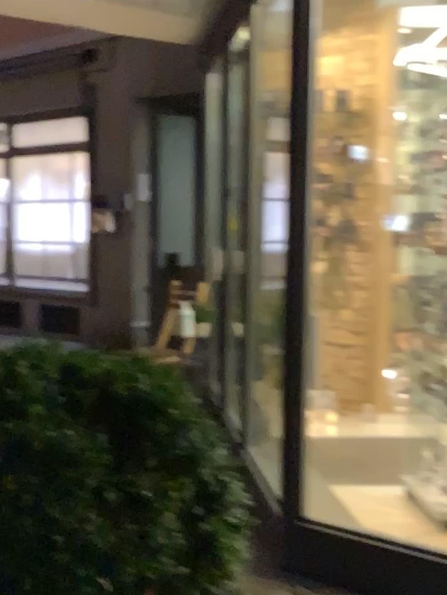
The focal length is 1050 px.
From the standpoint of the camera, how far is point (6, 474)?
6.02ft

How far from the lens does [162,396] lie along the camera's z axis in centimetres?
210

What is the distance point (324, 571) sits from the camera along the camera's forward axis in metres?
3.67

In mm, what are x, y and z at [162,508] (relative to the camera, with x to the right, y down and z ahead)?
(-111, 389, 1913)

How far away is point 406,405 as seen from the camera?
178 inches

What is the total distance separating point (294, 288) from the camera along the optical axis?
11.9 ft

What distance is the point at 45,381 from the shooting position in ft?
6.68

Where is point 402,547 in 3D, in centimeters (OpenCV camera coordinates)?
(57, 81, 339)

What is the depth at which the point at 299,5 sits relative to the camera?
359 cm

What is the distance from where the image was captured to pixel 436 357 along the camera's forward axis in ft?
14.4

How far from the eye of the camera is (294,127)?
12.0 feet
